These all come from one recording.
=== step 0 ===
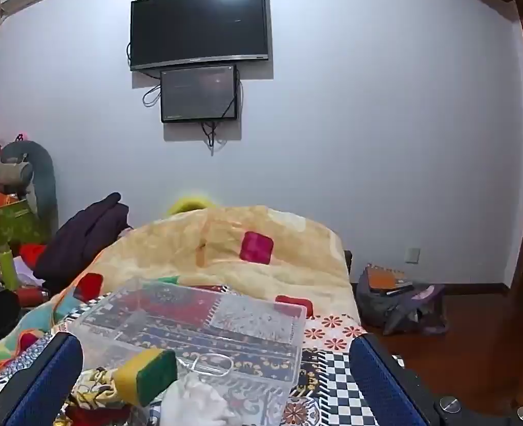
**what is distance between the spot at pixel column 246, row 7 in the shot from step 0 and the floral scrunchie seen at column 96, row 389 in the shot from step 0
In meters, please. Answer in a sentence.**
A string stretched from the spot at pixel column 246, row 7 in the shot from step 0 to the floral scrunchie seen at column 96, row 389 in the shot from step 0 would measure 1.685 m.

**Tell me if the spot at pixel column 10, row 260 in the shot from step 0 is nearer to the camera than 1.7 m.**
Yes.

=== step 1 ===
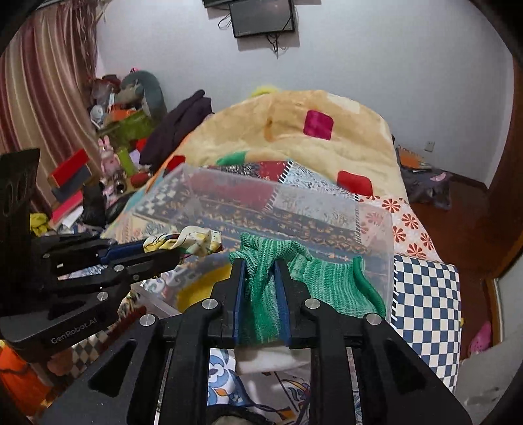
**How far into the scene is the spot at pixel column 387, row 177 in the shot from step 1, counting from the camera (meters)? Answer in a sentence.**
In camera coordinates, the spot at pixel column 387, row 177 in the shot from step 1 has a depth of 0.436 m.

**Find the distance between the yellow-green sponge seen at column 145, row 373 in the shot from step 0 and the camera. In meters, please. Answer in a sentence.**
The yellow-green sponge seen at column 145, row 373 in the shot from step 0 sits 0.221 m from the camera.

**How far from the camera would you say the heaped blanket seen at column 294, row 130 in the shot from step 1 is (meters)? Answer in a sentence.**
As far as I can tell, the heaped blanket seen at column 294, row 130 in the shot from step 1 is 0.547 m from the camera.

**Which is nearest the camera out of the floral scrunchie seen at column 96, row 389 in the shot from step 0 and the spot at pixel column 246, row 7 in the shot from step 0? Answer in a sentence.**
Between the spot at pixel column 246, row 7 in the shot from step 0 and the floral scrunchie seen at column 96, row 389 in the shot from step 0, the nearer to the camera turns out to be the floral scrunchie seen at column 96, row 389 in the shot from step 0.

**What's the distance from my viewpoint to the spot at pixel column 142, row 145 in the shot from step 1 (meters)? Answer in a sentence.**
Along the camera's viewing axis, the spot at pixel column 142, row 145 in the shot from step 1 is 1.002 m out.

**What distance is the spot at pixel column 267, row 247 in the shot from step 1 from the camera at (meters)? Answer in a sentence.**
From the lens, the spot at pixel column 267, row 247 in the shot from step 1 is about 0.126 m away.

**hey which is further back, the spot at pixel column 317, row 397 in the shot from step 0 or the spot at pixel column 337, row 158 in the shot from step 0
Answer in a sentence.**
Measured from the camera, the farther of the spot at pixel column 317, row 397 in the shot from step 0 and the spot at pixel column 337, row 158 in the shot from step 0 is the spot at pixel column 337, row 158 in the shot from step 0.

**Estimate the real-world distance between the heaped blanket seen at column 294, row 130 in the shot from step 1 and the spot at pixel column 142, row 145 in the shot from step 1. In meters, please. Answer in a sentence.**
distance from the heaped blanket seen at column 294, row 130 in the shot from step 1 to the spot at pixel column 142, row 145 in the shot from step 1 is roughly 0.918 m

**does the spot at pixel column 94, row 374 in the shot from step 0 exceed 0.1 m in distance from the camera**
Yes.

